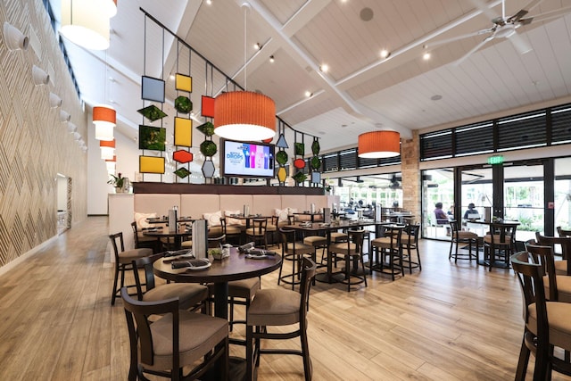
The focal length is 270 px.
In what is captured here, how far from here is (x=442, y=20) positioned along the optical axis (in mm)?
4391

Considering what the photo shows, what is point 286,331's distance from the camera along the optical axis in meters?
2.75

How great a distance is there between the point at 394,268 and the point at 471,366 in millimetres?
2889

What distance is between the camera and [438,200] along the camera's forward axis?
28.2 ft

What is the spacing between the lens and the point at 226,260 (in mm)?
2215

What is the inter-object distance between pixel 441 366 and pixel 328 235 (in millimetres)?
2394

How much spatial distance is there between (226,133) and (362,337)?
2.66 m

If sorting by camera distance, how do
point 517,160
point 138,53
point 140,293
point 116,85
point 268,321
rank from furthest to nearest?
1. point 116,85
2. point 138,53
3. point 517,160
4. point 140,293
5. point 268,321

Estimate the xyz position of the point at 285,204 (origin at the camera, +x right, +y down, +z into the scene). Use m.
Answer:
(-0.01, 0.44, 8.35)

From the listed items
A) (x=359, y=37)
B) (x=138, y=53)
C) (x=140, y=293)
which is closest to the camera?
(x=140, y=293)

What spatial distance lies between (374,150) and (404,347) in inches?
128

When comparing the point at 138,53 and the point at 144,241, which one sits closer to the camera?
the point at 144,241

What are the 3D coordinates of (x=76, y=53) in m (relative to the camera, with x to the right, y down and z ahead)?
(-7.62, -5.01, 9.88)

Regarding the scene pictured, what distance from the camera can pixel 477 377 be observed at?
2.08 m

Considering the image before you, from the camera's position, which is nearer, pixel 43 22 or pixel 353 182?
pixel 43 22

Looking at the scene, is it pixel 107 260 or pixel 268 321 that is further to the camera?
pixel 107 260

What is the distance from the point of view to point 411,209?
28.7ft

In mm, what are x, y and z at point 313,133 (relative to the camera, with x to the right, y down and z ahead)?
(1073, -2180, 10359)

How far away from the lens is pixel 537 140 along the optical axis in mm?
6473

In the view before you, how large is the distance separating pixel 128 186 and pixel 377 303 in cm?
548

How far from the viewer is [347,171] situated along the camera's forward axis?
11219 mm

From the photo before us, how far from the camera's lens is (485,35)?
4.38m

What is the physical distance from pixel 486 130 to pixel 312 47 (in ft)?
17.5
